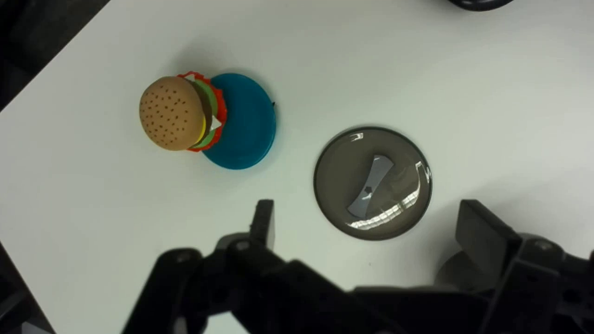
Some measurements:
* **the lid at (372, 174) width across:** 11.3 centimetres
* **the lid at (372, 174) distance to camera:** 33.3 centimetres
